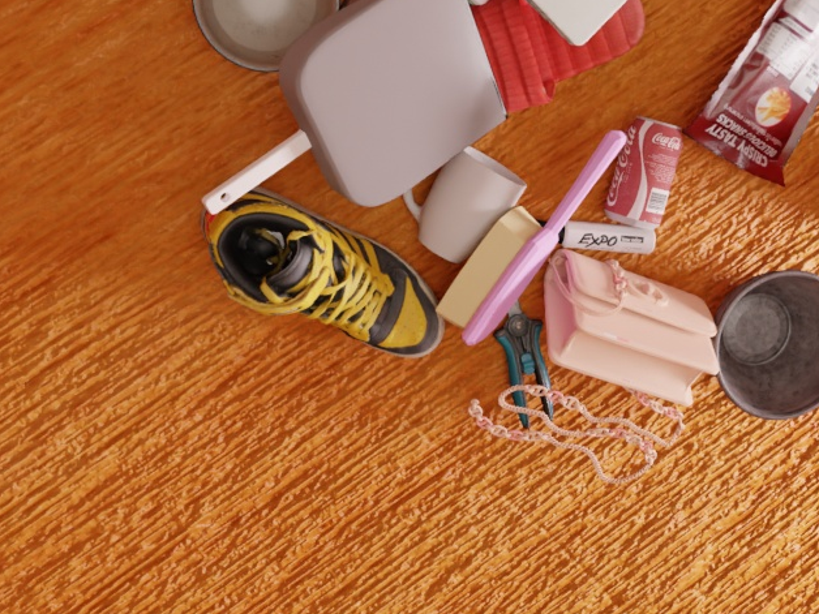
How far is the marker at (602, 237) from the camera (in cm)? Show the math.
Opposite edges: (561, 234), (655, 241)
Physical size across the view ≈ 8.8 cm
Size in pixels = √((655 - 561)² + (241 - 234)²) = 94 px
Focal length ≈ 1200 px
Depth = focal length × physical size / size in pixels = 1200 × 8.8 / 94 = 112.3 cm
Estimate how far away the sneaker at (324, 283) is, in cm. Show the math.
Opposite edges: (205, 223), (442, 332)
Physical size across the view ≈ 21.9 cm
Size in pixels = √((442 - 205)² + (332 - 223)²) = 261 px
Depth = focal length × physical size / size in pixels = 1200 × 21.9 / 261 = 100.7 cm
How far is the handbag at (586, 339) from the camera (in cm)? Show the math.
Opposite edges: (695, 296), (597, 476)
Physical size across the view ≈ 19.1 cm
Size in pixels = √((695 - 597)² + (476 - 296)²) = 205 px
Depth = focal length × physical size / size in pixels = 1200 × 19.1 / 205 = 111.8 cm
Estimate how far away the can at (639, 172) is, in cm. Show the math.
Opposite edges: (657, 120), (630, 225)
Physical size across the view ≈ 10.0 cm
Size in pixels = √((657 - 630)² + (225 - 120)²) = 108 px
Depth = focal length × physical size / size in pixels = 1200 × 10.0 / 108 = 111.1 cm
